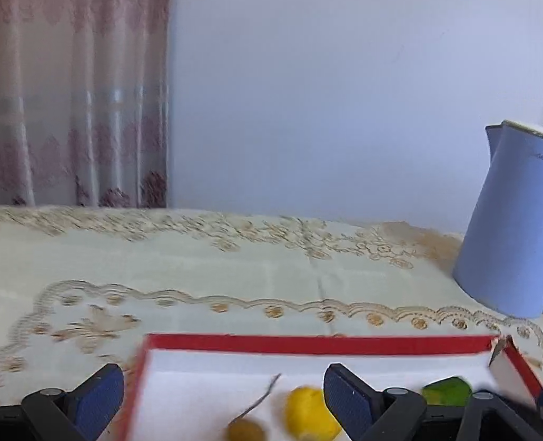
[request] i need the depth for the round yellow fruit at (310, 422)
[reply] Looks like 22.7 cm.
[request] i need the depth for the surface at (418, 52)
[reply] Looks like 98.3 cm.
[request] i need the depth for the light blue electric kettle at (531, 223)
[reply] Looks like 40.4 cm.
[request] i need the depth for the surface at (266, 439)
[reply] Looks like 21.5 cm.
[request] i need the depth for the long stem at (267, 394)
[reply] Looks like 27.0 cm.
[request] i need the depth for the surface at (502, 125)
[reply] Looks like 43.6 cm.
